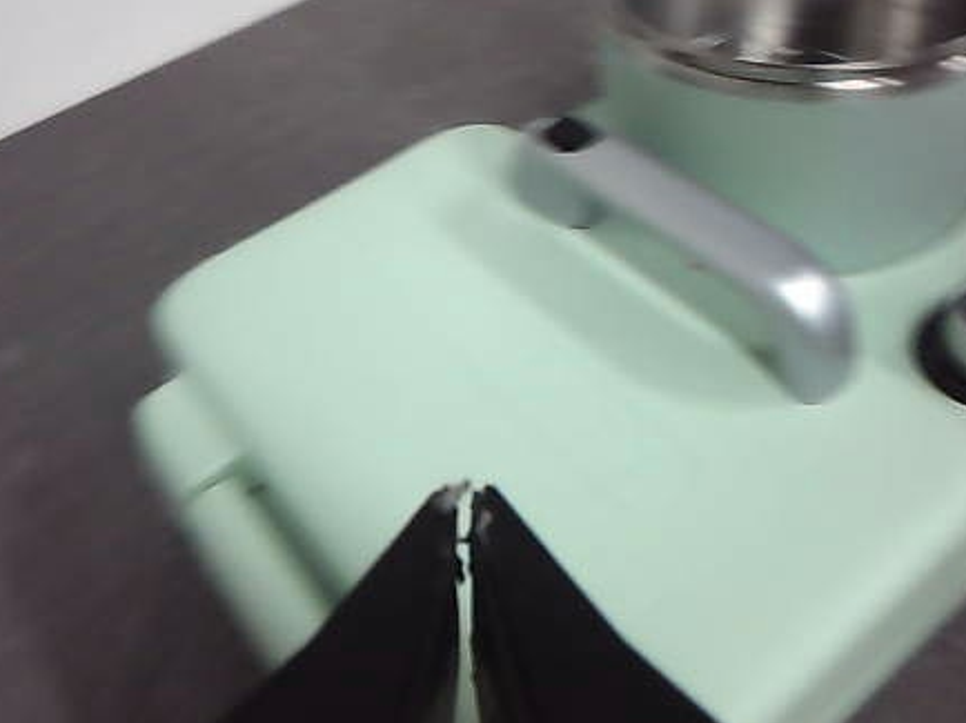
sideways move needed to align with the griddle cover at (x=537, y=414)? 22 millimeters to the right
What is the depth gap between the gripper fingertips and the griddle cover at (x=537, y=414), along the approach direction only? 171 millimeters
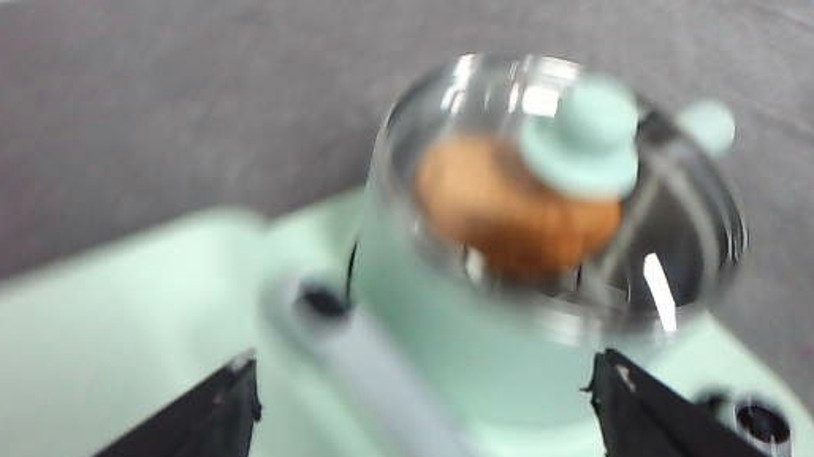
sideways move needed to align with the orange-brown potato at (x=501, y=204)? 30 millimeters to the right
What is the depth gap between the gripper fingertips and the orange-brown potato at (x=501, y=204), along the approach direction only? 178 millimeters
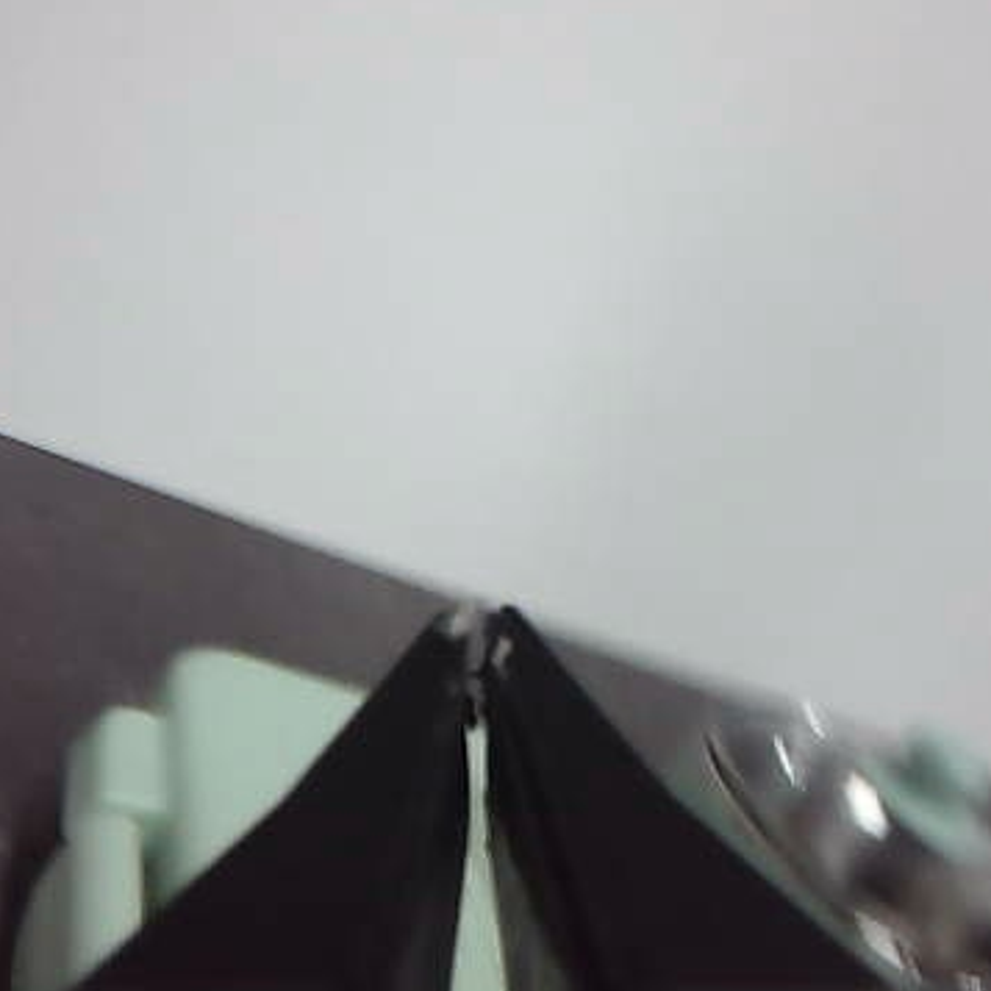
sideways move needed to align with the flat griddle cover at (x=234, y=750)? 79 millimeters to the left
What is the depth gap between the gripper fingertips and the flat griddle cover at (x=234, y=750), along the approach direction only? 231 millimeters
